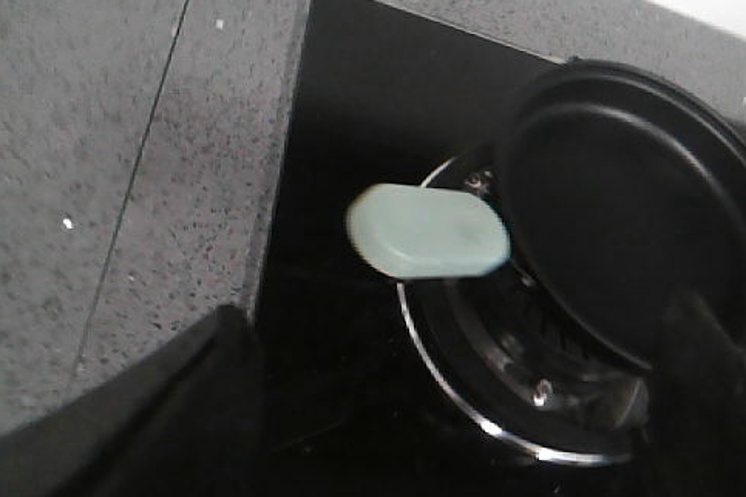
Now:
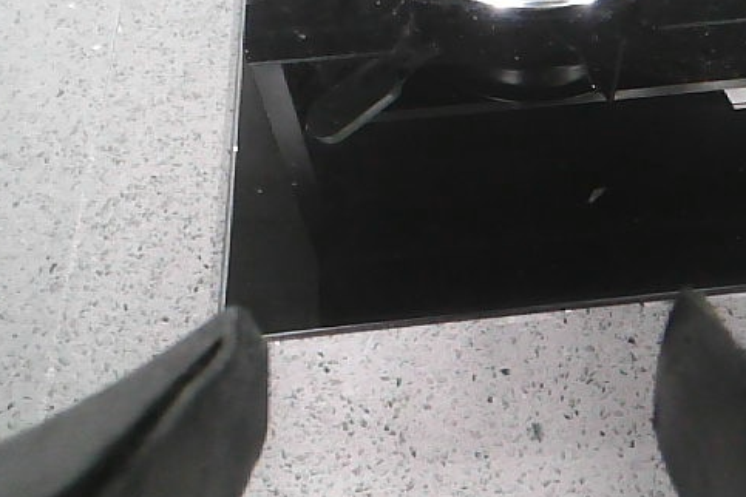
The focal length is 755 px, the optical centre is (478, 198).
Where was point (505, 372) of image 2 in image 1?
out of view
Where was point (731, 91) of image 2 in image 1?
out of view
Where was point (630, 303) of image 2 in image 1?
out of view
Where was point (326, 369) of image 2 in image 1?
out of view
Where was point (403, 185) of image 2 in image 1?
out of view
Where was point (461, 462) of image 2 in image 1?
out of view
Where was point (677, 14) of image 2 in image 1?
[670, 496]
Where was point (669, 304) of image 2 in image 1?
out of view
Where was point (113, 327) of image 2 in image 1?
out of view
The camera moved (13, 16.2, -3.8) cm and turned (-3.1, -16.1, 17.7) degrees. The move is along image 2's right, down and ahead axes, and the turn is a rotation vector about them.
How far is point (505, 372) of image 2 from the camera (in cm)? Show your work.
Match in image 1: out of view, so can't triangulate
Depth by eye ≈ 27.0 cm
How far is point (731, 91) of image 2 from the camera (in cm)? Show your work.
Match in image 1: out of view, so can't triangulate
Depth by eye ≈ 33.8 cm
